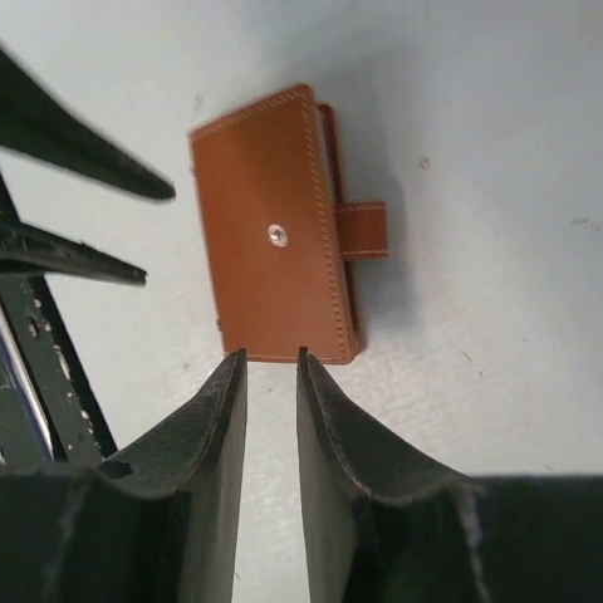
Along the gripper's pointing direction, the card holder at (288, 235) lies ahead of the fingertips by 2.9 inches.
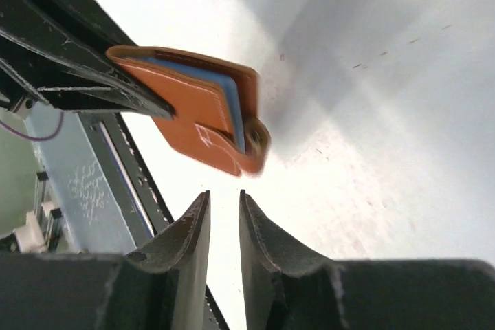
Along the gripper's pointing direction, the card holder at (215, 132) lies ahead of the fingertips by 1.8 inches.
